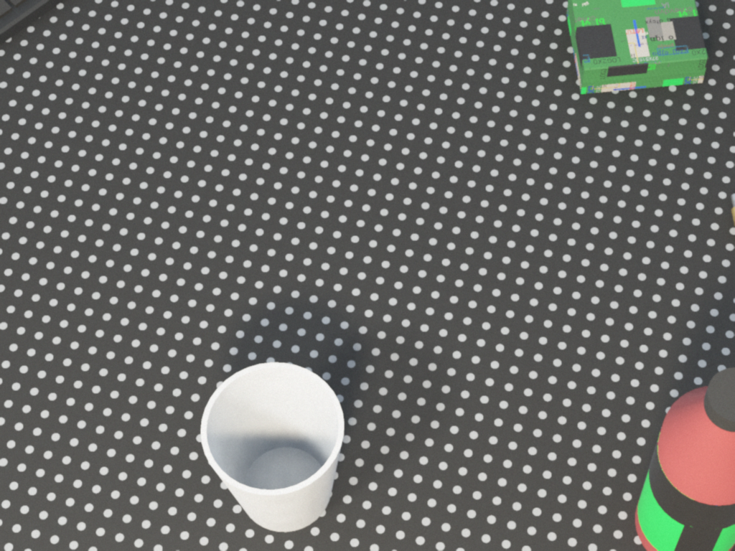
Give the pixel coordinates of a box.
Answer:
(636, 44)

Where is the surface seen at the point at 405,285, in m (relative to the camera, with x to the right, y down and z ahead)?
(0.025, 0.006, 1.072)

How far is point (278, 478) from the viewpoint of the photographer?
1.007 meters

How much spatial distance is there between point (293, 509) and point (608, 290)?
0.263 m

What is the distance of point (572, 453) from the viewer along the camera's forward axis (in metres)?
1.013

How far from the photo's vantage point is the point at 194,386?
1.043 m

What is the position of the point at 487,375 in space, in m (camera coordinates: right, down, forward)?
(0.076, 0.063, 1.039)

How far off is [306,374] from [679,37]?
0.376 metres

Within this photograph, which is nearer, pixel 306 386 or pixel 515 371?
pixel 306 386

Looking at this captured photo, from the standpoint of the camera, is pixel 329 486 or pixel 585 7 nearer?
pixel 329 486

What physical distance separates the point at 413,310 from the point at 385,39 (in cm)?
21.5

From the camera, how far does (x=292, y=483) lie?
1.006m

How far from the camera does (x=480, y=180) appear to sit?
3.633ft

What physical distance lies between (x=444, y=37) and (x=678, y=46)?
164 mm

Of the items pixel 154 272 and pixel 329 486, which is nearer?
pixel 329 486

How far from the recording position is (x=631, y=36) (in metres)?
1.123

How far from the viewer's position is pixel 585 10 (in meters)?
1.134

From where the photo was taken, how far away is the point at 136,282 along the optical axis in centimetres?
108.0
